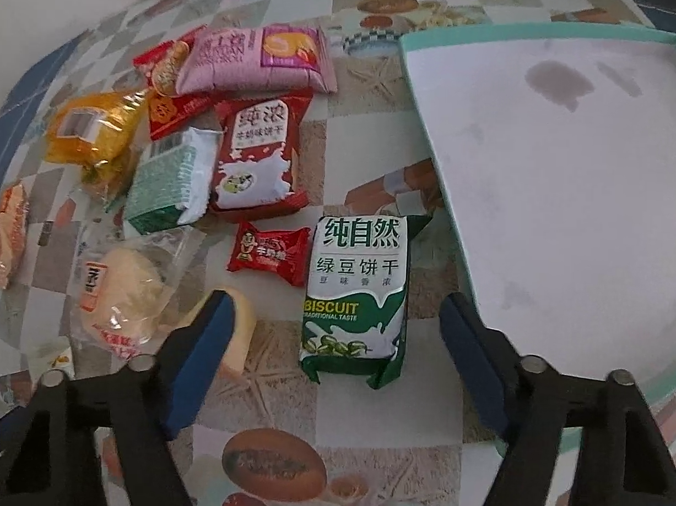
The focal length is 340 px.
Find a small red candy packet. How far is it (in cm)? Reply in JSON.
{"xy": [268, 251], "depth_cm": 15.9}
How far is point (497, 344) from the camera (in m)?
0.078
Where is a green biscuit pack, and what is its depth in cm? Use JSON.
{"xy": [356, 295], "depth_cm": 13.0}
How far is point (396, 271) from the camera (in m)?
0.130
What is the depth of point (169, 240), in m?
0.148
